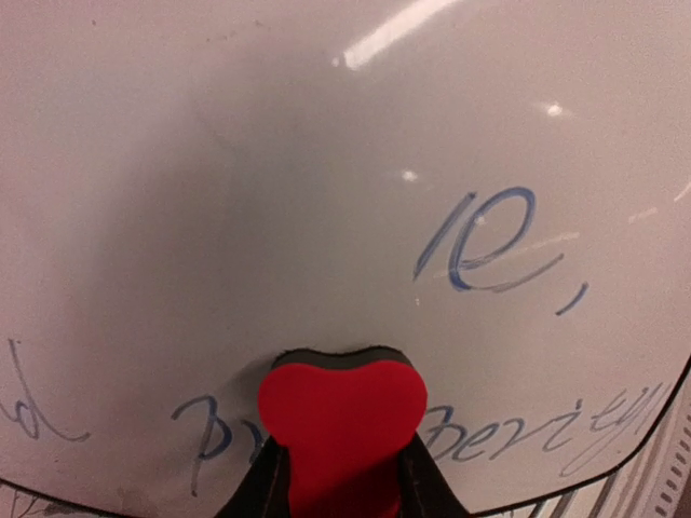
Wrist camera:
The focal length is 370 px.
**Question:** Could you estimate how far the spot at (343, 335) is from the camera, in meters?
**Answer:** 0.091

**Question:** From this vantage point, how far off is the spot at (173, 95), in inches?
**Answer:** 2.6

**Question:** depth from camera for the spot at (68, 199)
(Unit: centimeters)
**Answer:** 7.2

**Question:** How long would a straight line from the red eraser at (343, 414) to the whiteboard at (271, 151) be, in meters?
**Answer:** 0.060

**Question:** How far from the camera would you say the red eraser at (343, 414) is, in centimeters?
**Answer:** 7.8

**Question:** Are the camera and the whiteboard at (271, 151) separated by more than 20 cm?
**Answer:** no

